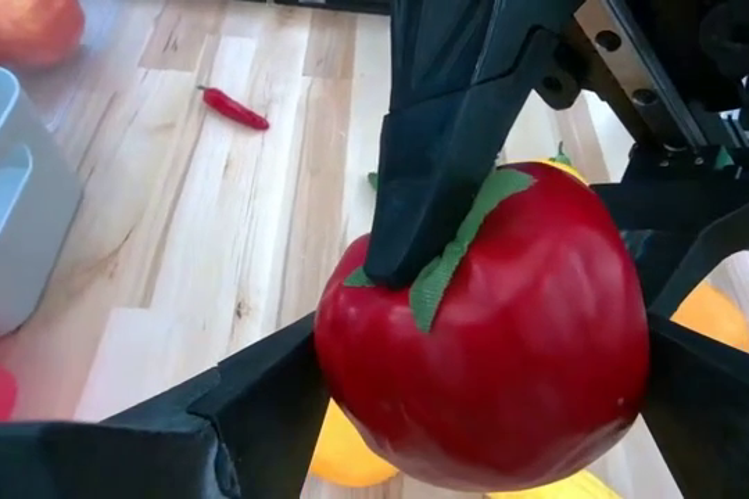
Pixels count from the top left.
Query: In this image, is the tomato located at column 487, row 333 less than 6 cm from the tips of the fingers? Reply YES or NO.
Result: YES
